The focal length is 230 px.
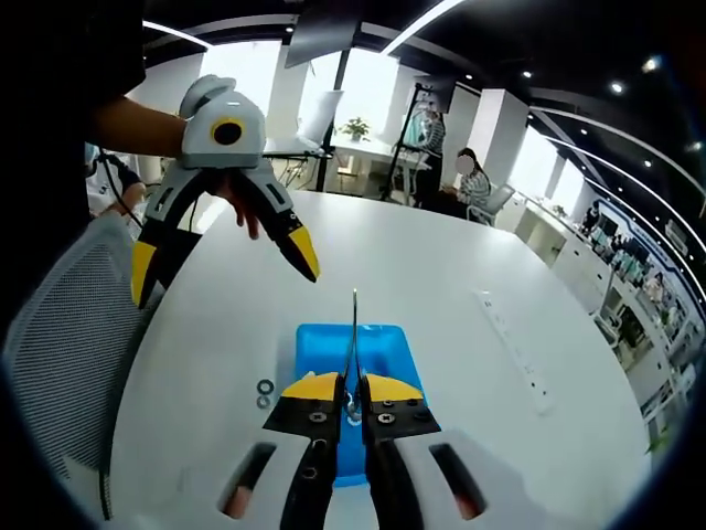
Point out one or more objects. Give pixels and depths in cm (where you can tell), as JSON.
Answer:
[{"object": "container", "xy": [381, 348], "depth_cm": 27.8}, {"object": "tweezers", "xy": [353, 325]}]

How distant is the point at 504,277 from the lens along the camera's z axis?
54.6 centimetres

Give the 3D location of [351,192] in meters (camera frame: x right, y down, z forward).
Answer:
(-0.042, -1.046, 3.033)

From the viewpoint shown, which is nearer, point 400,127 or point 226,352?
point 226,352

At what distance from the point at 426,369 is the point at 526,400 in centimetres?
19.1

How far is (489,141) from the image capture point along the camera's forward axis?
3.088 meters

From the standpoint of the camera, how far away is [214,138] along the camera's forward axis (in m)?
0.139

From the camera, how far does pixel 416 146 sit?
5.444ft

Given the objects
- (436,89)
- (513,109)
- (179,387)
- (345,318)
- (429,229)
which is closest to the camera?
(179,387)

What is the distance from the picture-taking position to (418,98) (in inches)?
58.98

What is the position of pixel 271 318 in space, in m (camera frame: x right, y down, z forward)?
(-0.112, 0.066, 0.299)

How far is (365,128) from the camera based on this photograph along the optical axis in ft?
8.909

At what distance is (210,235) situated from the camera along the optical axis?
417mm

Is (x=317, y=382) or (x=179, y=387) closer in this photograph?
(x=317, y=382)

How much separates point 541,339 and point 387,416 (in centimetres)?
49.9

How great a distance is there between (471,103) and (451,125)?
0.711m

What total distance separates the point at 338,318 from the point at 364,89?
421.8 cm

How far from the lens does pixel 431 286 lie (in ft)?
1.436
